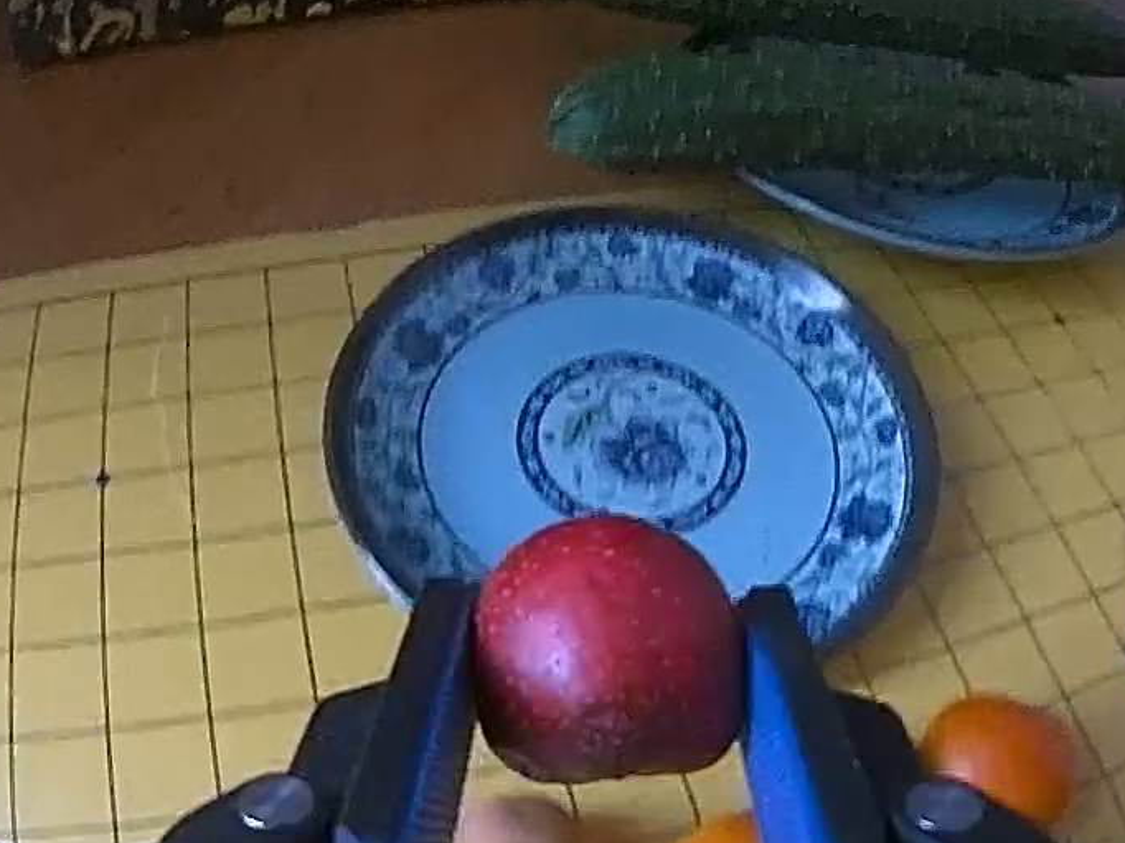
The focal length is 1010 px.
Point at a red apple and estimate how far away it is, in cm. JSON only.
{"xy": [606, 635], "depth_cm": 10.3}
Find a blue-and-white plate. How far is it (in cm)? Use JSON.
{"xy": [680, 375], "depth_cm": 26.4}
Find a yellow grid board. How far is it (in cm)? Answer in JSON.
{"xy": [83, 591], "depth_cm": 20.8}
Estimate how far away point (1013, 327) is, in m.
0.296
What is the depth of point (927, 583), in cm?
23.2
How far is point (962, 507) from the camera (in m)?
0.248
